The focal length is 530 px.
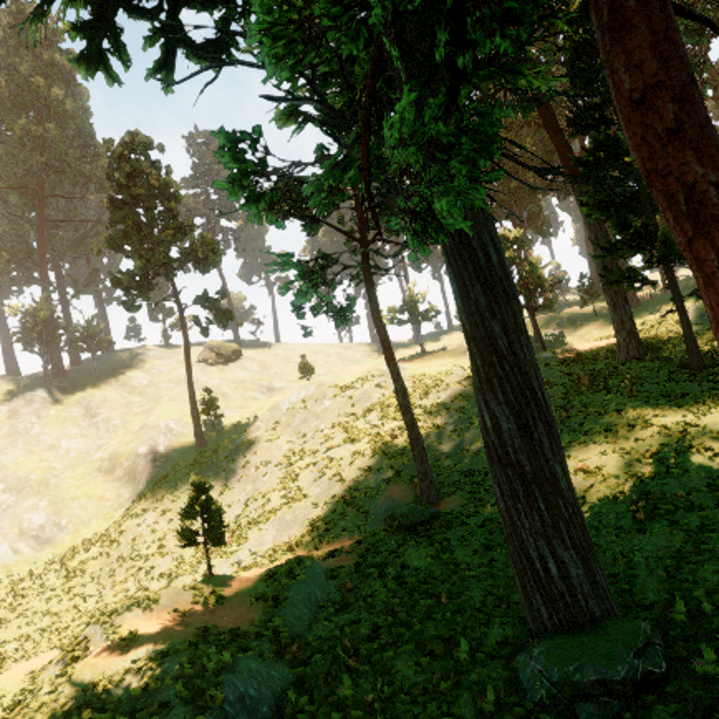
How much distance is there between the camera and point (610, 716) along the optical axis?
10283 millimetres

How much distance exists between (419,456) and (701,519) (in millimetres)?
9981

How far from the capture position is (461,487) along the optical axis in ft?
74.4

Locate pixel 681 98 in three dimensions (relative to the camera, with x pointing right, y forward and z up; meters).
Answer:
(2.50, 4.30, 2.03)

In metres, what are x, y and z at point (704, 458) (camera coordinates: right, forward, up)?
(10.79, 17.13, -3.13)

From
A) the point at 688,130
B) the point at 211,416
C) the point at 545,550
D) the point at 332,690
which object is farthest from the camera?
the point at 211,416

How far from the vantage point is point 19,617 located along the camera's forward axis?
27.5 m

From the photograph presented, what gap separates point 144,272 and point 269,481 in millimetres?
18084

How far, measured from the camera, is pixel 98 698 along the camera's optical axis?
42.1ft

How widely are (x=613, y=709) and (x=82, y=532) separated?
34750 millimetres

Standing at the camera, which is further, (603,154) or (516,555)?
(603,154)

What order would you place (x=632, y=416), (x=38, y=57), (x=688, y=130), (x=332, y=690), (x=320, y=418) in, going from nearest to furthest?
(x=688, y=130) → (x=332, y=690) → (x=632, y=416) → (x=320, y=418) → (x=38, y=57)

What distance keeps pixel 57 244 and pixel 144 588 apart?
58125mm

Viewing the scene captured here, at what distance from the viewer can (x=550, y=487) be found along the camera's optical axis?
38.6ft

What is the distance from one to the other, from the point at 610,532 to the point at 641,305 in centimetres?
3055

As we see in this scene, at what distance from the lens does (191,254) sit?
132 feet

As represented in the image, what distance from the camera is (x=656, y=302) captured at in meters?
40.2

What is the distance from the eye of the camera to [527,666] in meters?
11.7

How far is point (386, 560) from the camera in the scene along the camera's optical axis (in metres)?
17.9

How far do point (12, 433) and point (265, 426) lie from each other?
86.6 feet

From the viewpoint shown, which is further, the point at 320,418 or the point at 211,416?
the point at 211,416

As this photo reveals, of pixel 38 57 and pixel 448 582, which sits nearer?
pixel 448 582

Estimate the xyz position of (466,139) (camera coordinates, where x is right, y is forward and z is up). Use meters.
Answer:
(1.38, 7.08, 2.86)
